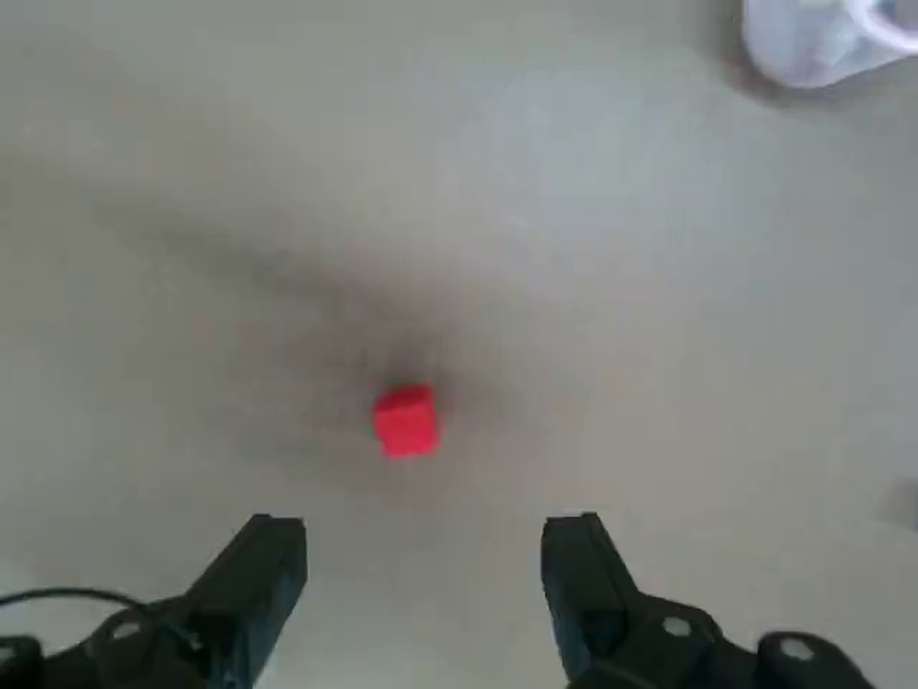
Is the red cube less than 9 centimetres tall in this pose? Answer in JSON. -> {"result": true}
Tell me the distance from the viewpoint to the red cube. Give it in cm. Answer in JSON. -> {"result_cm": 35.3}
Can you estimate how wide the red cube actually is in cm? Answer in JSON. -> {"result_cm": 3.9}
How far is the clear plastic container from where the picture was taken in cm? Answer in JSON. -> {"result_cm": 30.1}
